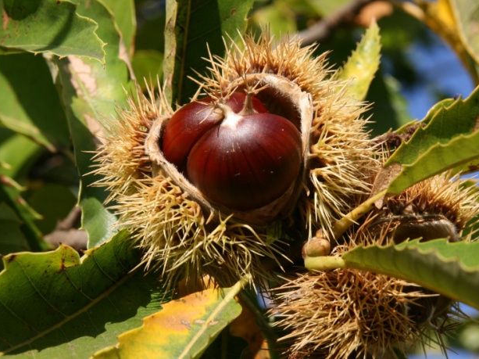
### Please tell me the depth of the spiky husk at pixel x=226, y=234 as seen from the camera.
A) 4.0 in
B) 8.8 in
B) 8.8 in

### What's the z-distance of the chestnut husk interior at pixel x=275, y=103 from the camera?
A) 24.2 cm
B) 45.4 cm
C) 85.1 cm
A) 24.2 cm

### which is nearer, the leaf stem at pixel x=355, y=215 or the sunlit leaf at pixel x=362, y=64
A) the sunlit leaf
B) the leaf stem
B) the leaf stem

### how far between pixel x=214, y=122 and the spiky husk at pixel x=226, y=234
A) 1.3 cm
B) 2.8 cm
B) 2.8 cm

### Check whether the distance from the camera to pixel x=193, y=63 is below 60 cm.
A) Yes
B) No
A) Yes

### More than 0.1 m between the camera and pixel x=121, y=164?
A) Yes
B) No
A) Yes

